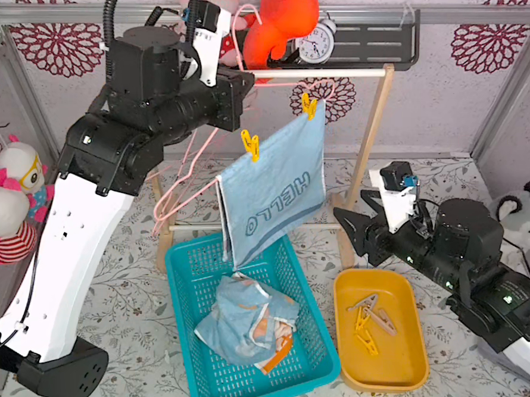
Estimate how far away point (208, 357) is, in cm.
88.3
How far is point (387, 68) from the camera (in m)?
0.725
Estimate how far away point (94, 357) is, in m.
0.487
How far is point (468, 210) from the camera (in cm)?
50.7
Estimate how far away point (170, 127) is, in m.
0.492
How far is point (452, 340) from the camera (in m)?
0.907
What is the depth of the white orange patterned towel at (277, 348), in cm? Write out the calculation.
True size ≈ 10.7 cm
Edge pixels: (267, 373), (287, 322)
Apparent size = sqrt((287 - 267)^2 + (373 - 322)^2) = 55 px
Focal length ≈ 440 px
Depth = focal length * true size / apparent size = 440 * 10.7 / 55 = 85.6 cm
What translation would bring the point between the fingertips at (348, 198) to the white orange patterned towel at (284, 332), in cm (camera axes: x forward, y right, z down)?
20.8, -8.1, 26.9
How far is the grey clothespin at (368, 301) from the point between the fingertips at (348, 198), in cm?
36.0
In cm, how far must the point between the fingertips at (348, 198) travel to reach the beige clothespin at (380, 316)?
36.1
